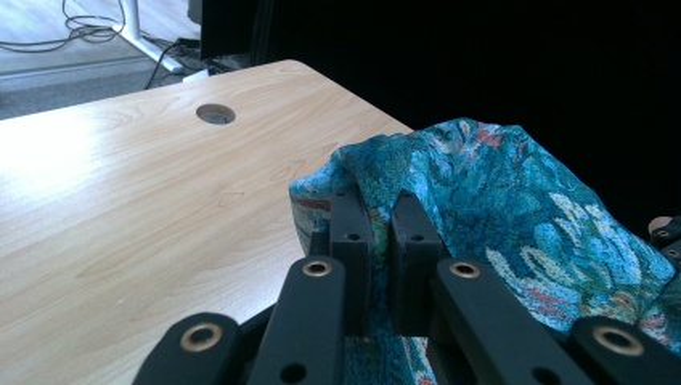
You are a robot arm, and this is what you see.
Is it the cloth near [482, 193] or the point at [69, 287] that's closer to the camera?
the cloth near [482, 193]
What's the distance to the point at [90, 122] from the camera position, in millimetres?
approximately 374 millimetres
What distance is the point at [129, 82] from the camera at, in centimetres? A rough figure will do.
approximately 150 centimetres
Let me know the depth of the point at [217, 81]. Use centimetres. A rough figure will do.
approximately 51 centimetres
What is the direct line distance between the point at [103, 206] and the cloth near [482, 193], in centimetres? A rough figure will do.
approximately 31 centimetres
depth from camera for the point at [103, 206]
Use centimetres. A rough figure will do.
approximately 30 centimetres
